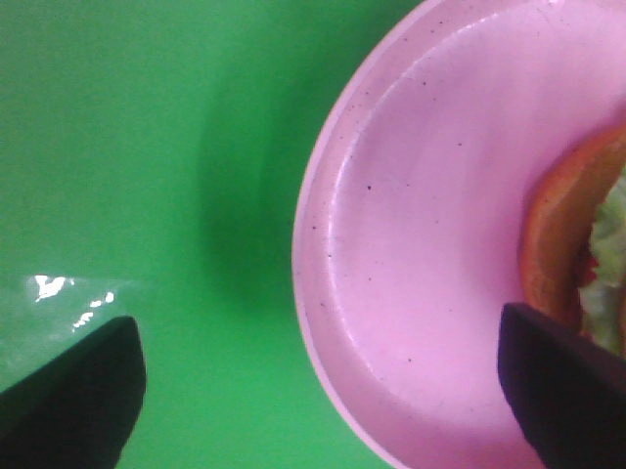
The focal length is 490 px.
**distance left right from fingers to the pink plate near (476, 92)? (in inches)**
right 2.4 in

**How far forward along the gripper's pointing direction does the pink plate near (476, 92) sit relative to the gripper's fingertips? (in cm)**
~8.1 cm

